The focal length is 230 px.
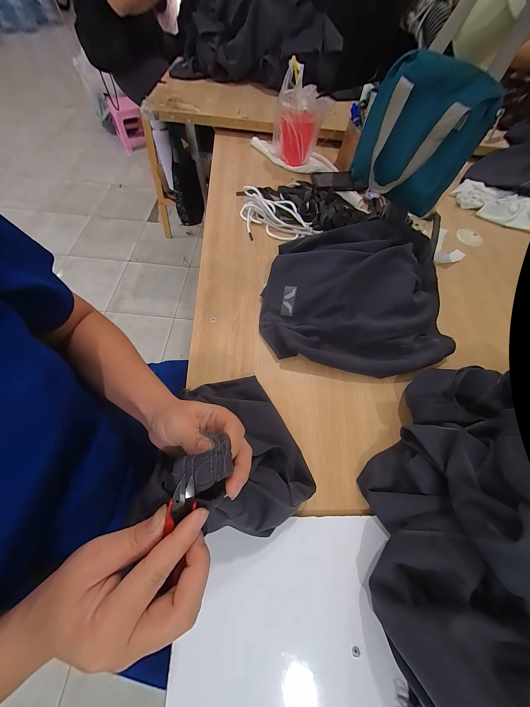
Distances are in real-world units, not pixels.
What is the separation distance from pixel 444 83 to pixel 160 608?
68.9 centimetres

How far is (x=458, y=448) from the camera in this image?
0.297 meters

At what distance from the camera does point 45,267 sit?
0.832 ft

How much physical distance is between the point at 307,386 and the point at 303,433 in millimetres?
80

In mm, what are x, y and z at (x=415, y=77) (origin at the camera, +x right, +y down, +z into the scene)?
(236, -433, 357)

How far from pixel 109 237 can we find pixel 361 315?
2.035 meters

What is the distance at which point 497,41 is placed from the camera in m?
0.319

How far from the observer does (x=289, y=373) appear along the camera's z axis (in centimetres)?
42.3

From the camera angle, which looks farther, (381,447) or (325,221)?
(325,221)

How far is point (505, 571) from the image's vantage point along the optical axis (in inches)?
8.87

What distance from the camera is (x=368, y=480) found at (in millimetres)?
331

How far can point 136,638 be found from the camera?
13.9cm

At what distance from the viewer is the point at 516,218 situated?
24.57 inches

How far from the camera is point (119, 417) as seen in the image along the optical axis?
0.312 m

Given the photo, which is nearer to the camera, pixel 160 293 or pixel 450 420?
pixel 450 420

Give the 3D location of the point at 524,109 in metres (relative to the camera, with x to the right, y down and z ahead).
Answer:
(1.057, -0.996, 0.929)

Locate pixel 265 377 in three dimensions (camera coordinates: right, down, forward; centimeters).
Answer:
(0.0, 4.4, 41.6)

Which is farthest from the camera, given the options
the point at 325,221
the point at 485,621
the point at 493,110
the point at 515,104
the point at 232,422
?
the point at 515,104

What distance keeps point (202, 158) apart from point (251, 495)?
1335 mm

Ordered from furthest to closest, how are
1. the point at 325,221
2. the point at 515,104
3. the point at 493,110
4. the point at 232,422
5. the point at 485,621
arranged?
the point at 515,104
the point at 325,221
the point at 493,110
the point at 485,621
the point at 232,422

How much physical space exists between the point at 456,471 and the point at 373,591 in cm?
17.5

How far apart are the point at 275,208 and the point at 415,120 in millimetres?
314

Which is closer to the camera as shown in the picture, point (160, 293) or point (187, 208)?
point (187, 208)
